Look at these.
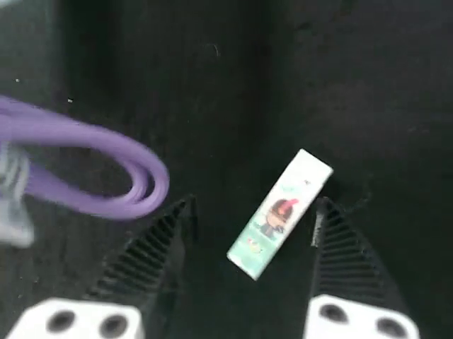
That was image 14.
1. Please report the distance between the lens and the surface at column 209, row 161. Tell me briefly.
The camera is 17.1 cm from the surface at column 209, row 161.
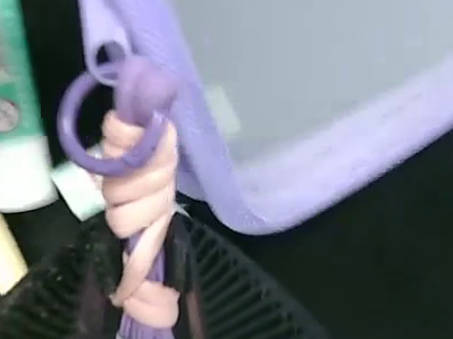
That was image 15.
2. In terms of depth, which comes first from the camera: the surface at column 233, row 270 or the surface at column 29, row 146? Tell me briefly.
The surface at column 233, row 270 is in front.
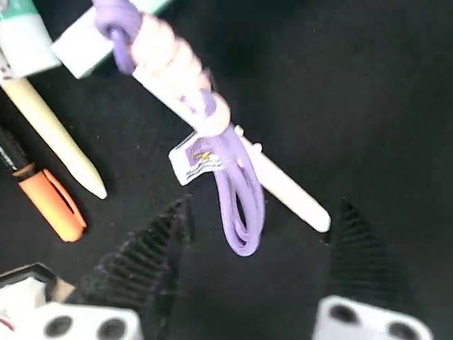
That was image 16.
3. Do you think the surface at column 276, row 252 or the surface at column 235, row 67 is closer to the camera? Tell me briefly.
Looks like the surface at column 235, row 67.
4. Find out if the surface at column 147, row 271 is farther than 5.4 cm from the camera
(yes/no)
Yes.
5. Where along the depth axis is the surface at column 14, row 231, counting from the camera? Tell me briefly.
I'd estimate 18.0 cm.
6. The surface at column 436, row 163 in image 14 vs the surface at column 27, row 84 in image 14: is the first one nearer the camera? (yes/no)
Yes.
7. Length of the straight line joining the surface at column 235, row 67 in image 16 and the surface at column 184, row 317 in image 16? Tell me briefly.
Roughly 16.0 cm.
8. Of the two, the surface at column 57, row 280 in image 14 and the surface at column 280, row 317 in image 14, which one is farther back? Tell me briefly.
The more distant is the surface at column 57, row 280 in image 14.
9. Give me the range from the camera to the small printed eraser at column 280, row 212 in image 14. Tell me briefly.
Depth: 14.6 cm.
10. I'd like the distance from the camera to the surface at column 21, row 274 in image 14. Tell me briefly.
I'd say 20.1 cm.
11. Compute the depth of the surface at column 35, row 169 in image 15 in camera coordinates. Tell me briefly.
The depth is 15.2 cm.
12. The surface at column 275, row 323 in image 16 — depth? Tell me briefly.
22.0 cm, roughly.
